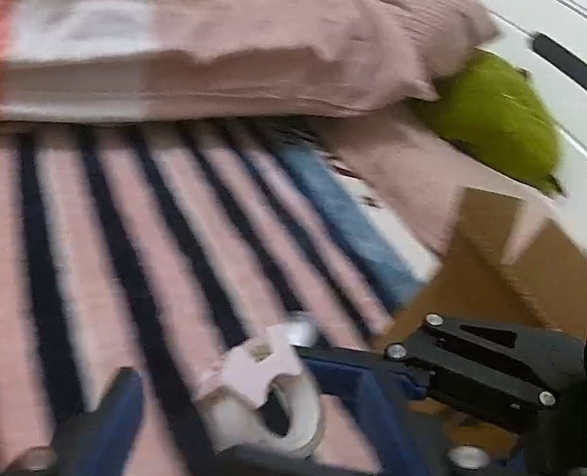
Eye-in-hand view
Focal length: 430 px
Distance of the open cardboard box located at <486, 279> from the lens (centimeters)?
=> 26.8
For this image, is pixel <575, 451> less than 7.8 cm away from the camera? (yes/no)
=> No
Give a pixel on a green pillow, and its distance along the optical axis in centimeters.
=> <499, 125>, 72.3 cm
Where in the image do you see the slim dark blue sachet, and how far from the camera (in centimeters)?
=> Slim dark blue sachet not visible
